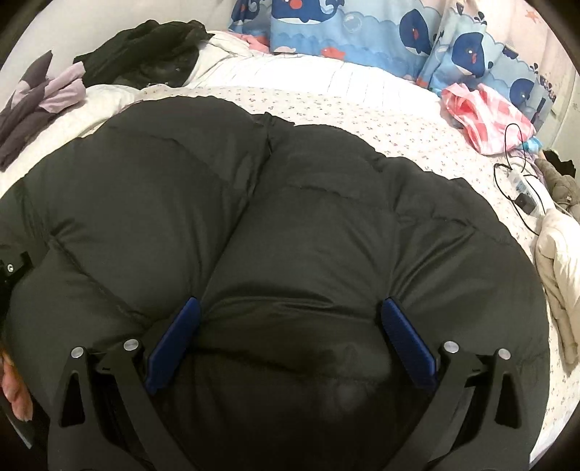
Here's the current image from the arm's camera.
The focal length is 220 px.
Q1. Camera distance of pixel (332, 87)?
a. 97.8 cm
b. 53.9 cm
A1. b.

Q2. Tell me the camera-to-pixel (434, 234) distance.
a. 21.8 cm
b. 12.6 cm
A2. b.

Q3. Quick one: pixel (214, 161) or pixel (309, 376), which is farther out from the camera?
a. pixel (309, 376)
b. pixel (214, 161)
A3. b.

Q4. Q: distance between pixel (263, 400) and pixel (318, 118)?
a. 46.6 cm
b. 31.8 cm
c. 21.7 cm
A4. a.

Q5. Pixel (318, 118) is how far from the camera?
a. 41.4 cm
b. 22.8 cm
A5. a.

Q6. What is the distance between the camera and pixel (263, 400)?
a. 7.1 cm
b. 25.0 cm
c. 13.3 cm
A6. a.

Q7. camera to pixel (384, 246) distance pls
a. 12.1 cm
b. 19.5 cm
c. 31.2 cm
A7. a.

